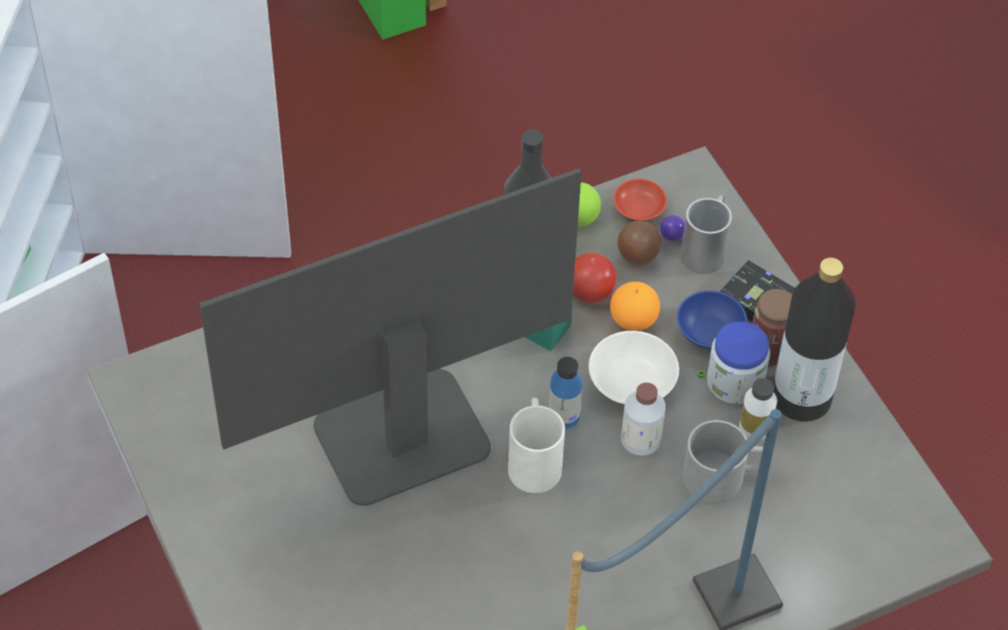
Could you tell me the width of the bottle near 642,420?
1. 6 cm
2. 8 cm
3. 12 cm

1

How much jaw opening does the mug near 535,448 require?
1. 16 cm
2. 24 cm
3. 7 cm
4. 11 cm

3

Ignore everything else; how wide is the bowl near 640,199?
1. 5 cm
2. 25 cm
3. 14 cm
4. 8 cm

4

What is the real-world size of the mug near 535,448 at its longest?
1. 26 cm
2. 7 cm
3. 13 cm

3

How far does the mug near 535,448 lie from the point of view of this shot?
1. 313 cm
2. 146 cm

1

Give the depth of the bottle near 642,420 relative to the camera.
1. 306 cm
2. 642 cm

1

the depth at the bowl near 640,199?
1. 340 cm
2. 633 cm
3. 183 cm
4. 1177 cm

1

